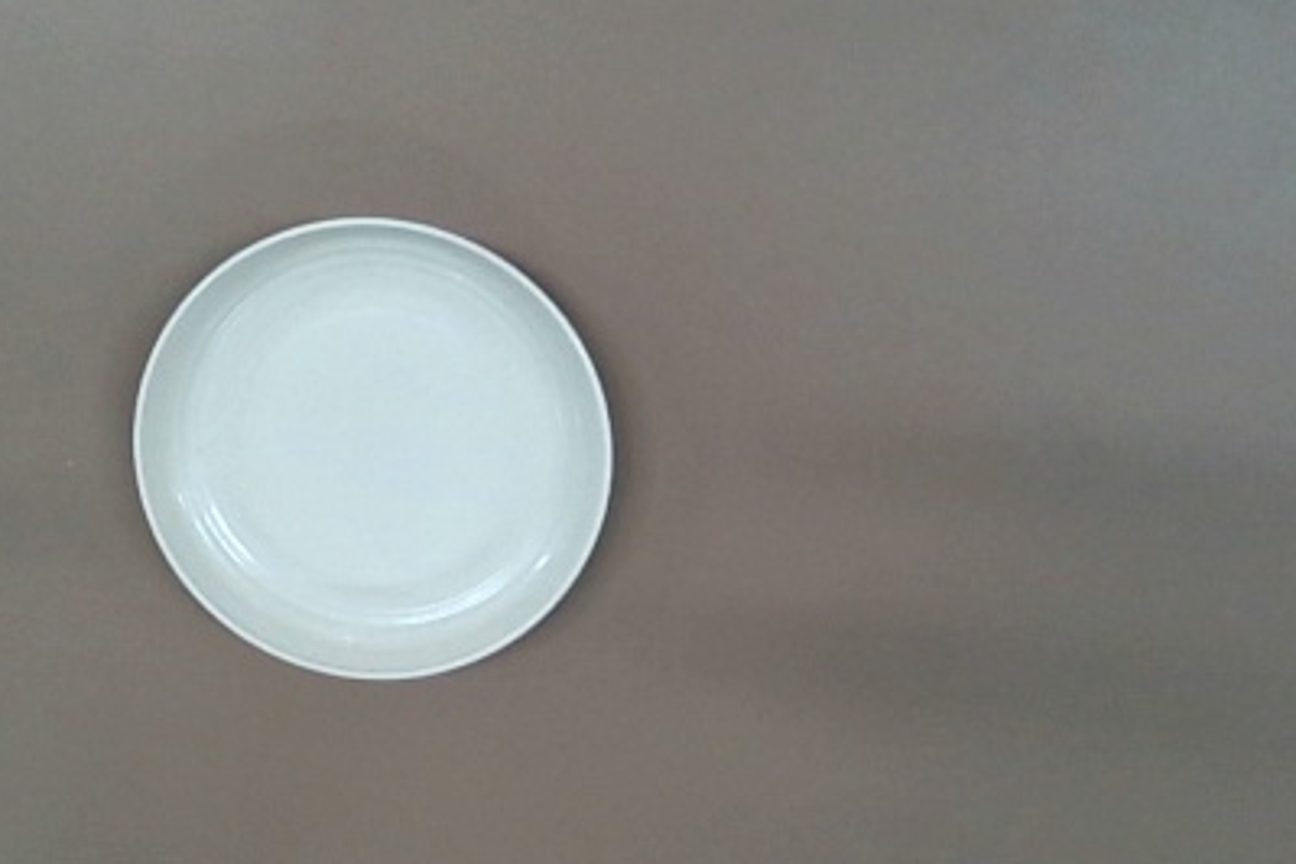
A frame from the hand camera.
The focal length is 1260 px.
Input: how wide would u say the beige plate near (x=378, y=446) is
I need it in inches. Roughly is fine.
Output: 8 in.
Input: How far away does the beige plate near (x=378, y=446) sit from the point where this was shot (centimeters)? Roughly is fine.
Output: 54 cm.
